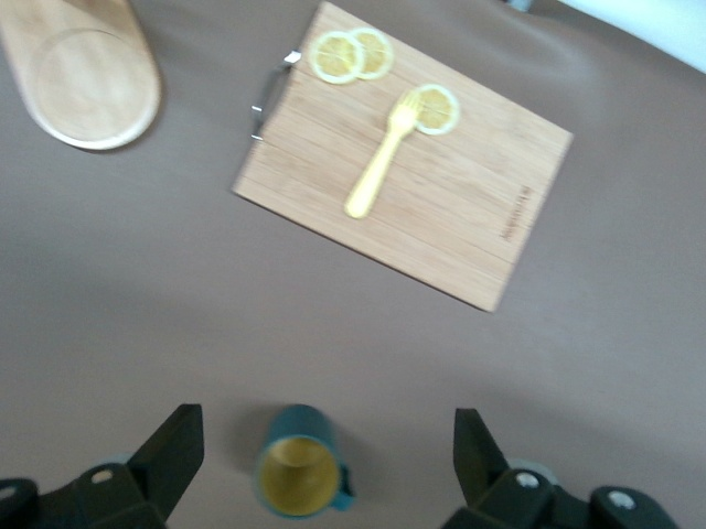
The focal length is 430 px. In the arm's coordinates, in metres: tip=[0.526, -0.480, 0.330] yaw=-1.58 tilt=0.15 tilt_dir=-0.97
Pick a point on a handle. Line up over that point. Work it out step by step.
Handle: pixel (361, 198)
Spot straight below the gripper: (313, 322)
Offset right in the image: about 0.056 m
Offset up in the image: about 0.140 m
Image right, in the arm's axes = (cos(yaw), sin(yaw)) = (cos(-1.58), sin(-1.58)) = (-0.009, -1.000)
Image up, in the arm's axes = (-sin(yaw), cos(yaw)) = (1.000, -0.009)
Move = offset right * image right + offset up * image up = 0.056 * (-0.009, -1.000) + 0.140 * (1.000, -0.009) = (0.139, -0.057) m
Target = tip + move = (0.526, -0.480) + (0.139, -0.057) = (0.665, -0.537) m
Length of the move = sqrt(0.139^2 + (-0.057)^2) = 0.150 m
Lined up already (within 0.02 m)? 0.150 >= 0.02, so no
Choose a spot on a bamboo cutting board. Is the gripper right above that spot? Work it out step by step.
Bamboo cutting board: pixel (449, 220)
Spot straight below the gripper: (313, 322)
Offset right in the image: about 0.160 m
Offset up in the image: about 0.114 m
Image right, in the arm's axes = (cos(yaw), sin(yaw)) = (cos(-1.58), sin(-1.58)) = (-0.009, -1.000)
Image up, in the arm's axes = (-sin(yaw), cos(yaw)) = (1.000, -0.009)
Move = offset right * image right + offset up * image up = 0.160 * (-0.009, -1.000) + 0.114 * (1.000, -0.009) = (0.113, -0.161) m
Target = tip + move = (0.526, -0.480) + (0.113, -0.161) = (0.639, -0.641) m
Length of the move = sqrt(0.113^2 + (-0.161)^2) = 0.197 m
Lined up (within 0.02 m)? 0.197 >= 0.02, so no
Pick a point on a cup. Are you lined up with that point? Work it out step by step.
Cup: pixel (300, 471)
Spot straight below the gripper: (313, 322)
Offset right in the image: about -0.019 m
Offset up in the image: about -0.161 m
Image right, in the arm's axes = (cos(yaw), sin(yaw)) = (cos(-1.58), sin(-1.58)) = (-0.009, -1.000)
Image up, in the arm's axes = (-sin(yaw), cos(yaw)) = (1.000, -0.009)
Move = offset right * image right + offset up * image up = -0.019 * (-0.009, -1.000) + (-0.161) * (1.000, -0.009) = (-0.161, 0.020) m
Target = tip + move = (0.526, -0.480) + (-0.161, 0.020) = (0.365, -0.460) m
Length of the move = sqrt((-0.161)^2 + 0.020^2) = 0.162 m
Lined up (within 0.02 m)? 0.162 >= 0.02, so no
